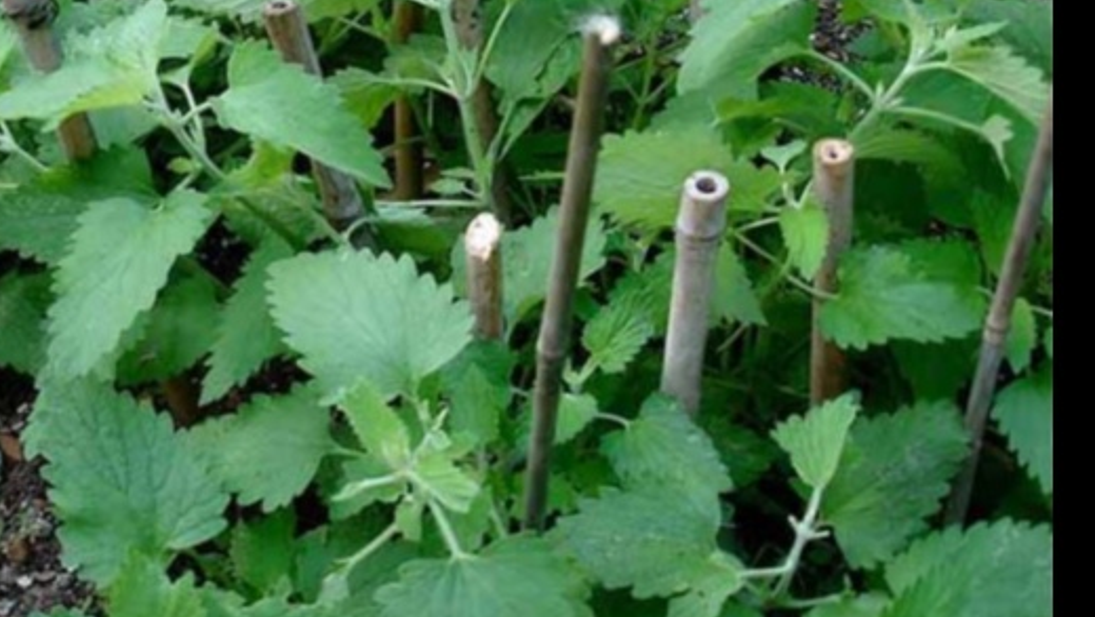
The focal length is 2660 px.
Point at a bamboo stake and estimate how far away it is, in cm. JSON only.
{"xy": [567, 257], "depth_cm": 89.3}
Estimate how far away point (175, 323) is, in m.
1.117
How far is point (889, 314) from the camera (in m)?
0.991
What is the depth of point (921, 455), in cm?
100.4
